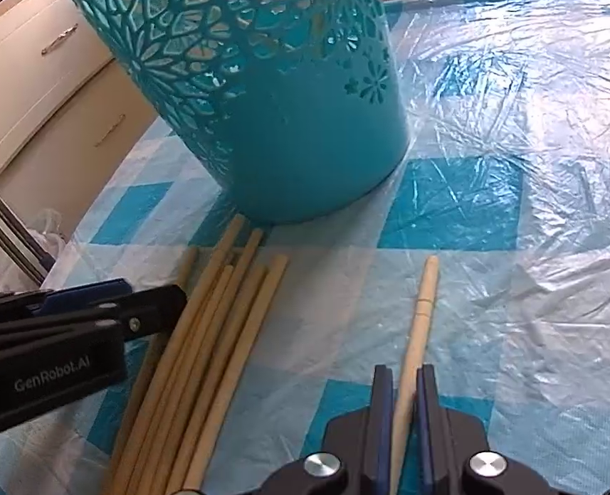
Q: From where this photo was taken, how far away is point (104,493) (inches)? Return JSON.
A: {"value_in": 6}
Q: depth from camera for point (292,47)
(Unit: inches) Return JSON.
A: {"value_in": 6}
Q: Guess how far point (576,189) is from the lens. (Unit: inches) Return JSON.
A: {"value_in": 6}
Q: Find how much deeper point (75,124) is than point (497,408) in this image. (Unit: inches) Return JSON.
A: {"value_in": 39}
Q: So how far away from us is point (169,199) in this picture (inches)? Return JSON.
A: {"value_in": 11}
Q: distance from camera to point (163,354) (inches)? Return JSON.
A: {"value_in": 7}
